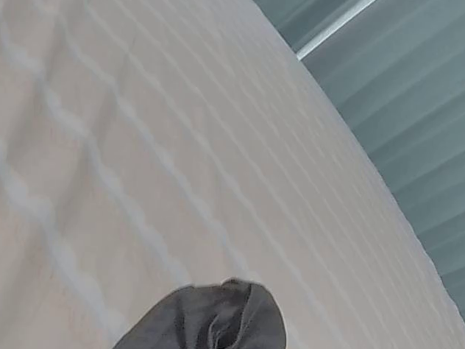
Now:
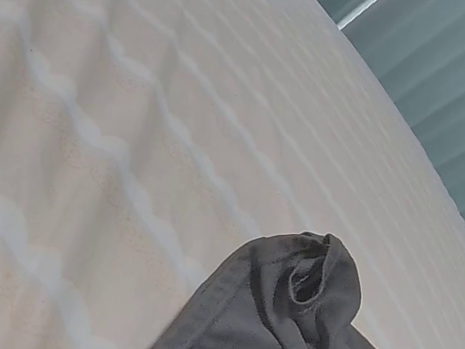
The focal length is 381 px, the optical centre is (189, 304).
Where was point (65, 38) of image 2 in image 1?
[0, 95]
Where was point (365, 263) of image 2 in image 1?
[303, 300]
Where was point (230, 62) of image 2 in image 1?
[172, 105]
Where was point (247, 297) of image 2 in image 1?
[172, 343]
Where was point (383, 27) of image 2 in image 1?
[342, 55]
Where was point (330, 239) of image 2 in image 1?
[253, 287]
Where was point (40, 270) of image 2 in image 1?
out of view
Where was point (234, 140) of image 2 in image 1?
[168, 187]
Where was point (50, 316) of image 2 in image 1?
out of view
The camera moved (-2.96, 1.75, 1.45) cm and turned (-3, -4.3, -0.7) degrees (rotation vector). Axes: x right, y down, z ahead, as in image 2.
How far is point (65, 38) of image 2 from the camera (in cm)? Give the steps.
In image 1: (0, 95)
Lens distortion: too large to triangulate
Depth ≈ 21.5 cm
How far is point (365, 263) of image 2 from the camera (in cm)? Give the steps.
In image 1: (303, 300)
Lens distortion: too large to triangulate
Depth ≈ 37.1 cm
